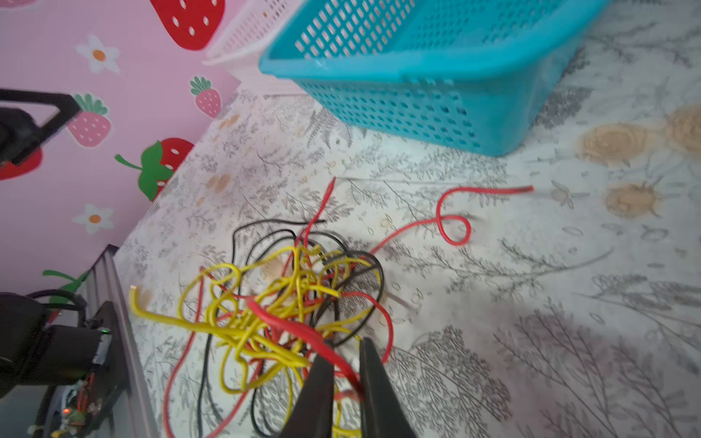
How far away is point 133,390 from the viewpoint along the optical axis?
28.0 centimetres

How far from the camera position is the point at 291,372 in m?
0.190

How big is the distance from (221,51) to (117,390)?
493 mm

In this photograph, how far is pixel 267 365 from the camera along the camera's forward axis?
0.205 m

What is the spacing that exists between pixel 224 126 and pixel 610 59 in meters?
0.583

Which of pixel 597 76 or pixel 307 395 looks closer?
pixel 307 395

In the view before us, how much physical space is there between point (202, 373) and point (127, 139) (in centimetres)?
54.9

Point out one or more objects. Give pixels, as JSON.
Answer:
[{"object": "red cable", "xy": [299, 329]}]

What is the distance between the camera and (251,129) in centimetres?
45.2

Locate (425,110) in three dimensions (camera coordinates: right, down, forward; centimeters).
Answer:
(5.4, -6.5, 16.6)

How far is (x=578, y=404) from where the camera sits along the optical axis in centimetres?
11.2

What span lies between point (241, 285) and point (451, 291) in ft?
0.701

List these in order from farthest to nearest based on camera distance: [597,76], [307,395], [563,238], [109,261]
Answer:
[109,261], [597,76], [563,238], [307,395]

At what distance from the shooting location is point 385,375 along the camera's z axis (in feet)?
0.243

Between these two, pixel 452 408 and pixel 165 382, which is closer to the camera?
pixel 452 408

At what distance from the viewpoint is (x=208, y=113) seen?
0.645 m

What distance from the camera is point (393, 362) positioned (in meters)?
0.159

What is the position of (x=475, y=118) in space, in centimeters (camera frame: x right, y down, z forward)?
(7.6, -5.2, 14.5)
